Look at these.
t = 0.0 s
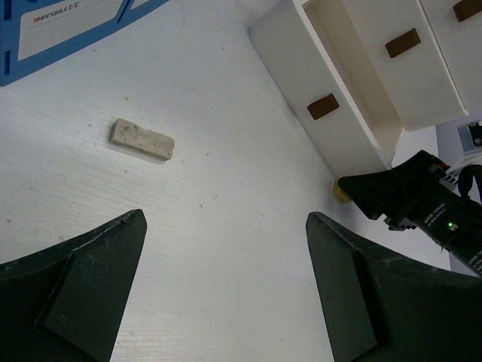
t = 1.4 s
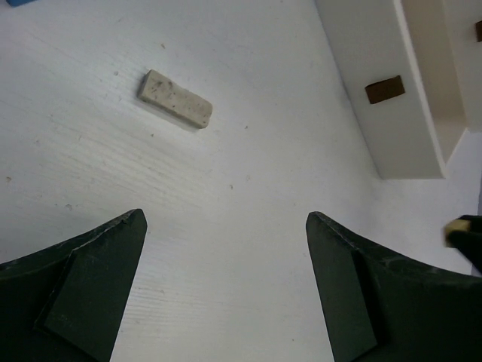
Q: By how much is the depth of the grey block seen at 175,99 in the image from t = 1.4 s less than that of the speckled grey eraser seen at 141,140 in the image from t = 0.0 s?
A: 4.5 cm.
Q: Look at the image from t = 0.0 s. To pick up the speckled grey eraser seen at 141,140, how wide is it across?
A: 2.1 cm.
